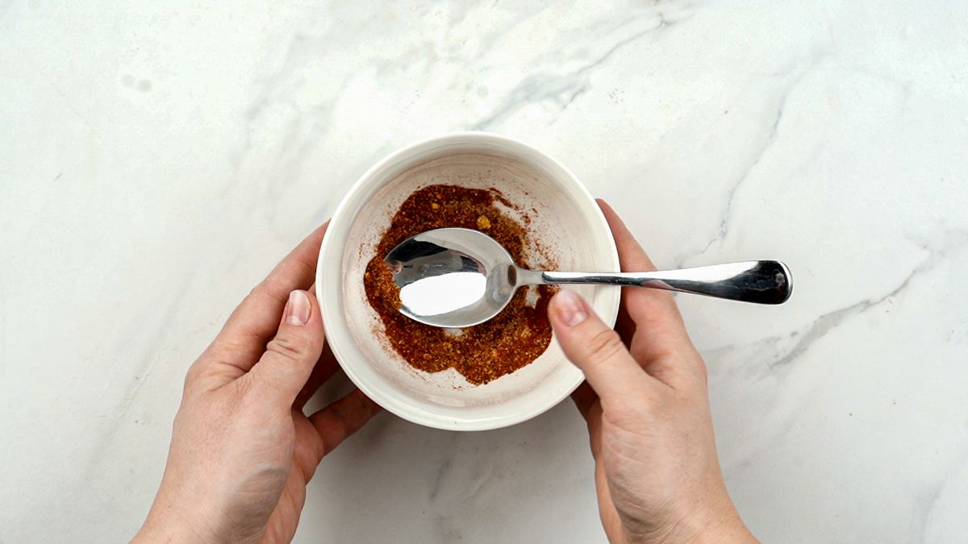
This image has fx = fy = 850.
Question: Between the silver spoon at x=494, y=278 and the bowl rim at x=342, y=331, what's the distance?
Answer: 0.077m

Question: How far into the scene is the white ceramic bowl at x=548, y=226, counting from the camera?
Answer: 0.406m

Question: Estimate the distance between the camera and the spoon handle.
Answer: 0.353m

